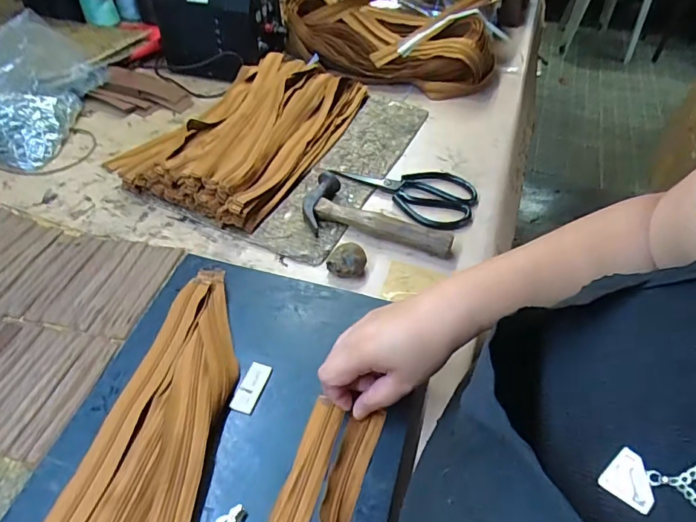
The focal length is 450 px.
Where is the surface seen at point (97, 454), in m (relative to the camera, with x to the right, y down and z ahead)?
(-0.215, 0.166, 0.388)

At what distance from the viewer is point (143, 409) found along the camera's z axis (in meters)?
0.41

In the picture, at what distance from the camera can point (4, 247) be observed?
0.56 meters

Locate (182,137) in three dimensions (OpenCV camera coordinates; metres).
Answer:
(-0.239, -0.178, 0.656)

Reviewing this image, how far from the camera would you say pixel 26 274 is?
0.54 m

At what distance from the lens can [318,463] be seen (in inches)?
15.30

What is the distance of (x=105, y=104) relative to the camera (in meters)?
0.78

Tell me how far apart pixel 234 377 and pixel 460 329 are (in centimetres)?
21.7

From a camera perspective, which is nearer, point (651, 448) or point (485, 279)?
point (651, 448)

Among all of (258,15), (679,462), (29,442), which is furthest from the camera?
(258,15)

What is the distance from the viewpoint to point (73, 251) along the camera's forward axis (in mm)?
563

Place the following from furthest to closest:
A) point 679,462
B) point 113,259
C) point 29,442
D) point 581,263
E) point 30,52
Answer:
point 30,52 > point 113,259 > point 29,442 > point 581,263 > point 679,462

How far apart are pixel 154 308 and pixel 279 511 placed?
246 mm

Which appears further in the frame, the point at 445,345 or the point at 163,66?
the point at 163,66

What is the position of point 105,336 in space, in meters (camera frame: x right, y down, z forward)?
(-0.256, 0.080, 0.478)

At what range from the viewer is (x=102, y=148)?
2.312 ft

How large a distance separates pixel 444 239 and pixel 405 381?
0.23m

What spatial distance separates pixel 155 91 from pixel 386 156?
0.42 m

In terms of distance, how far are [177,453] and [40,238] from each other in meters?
0.37

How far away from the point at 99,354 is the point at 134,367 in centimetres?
5.2

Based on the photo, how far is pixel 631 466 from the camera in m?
0.19

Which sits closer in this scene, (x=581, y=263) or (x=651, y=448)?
(x=651, y=448)

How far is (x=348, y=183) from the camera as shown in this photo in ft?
2.13
